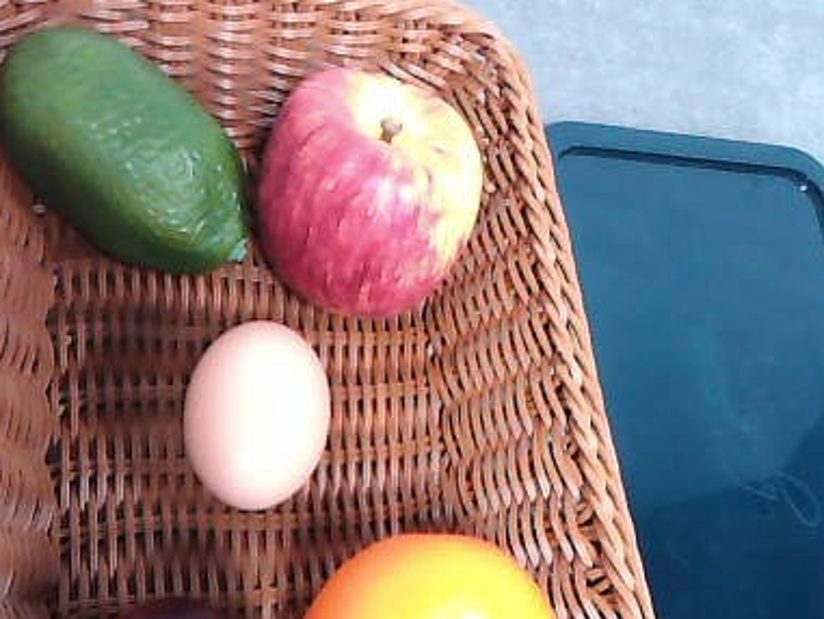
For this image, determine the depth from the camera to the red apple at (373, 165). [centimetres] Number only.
29.0
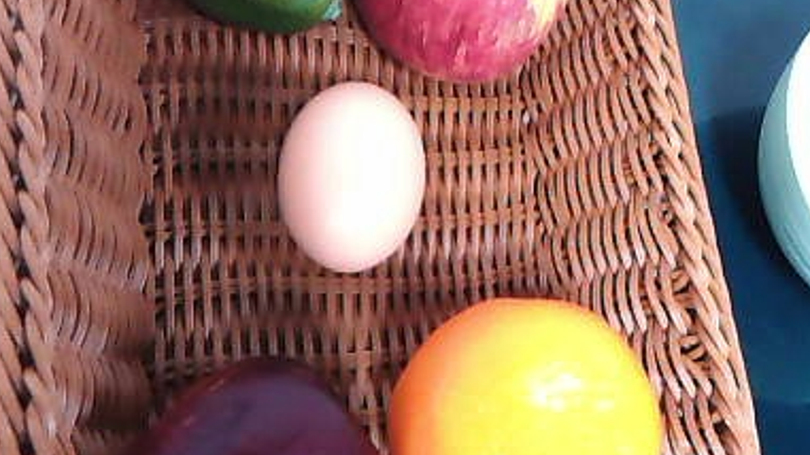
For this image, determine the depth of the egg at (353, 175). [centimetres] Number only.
27.9
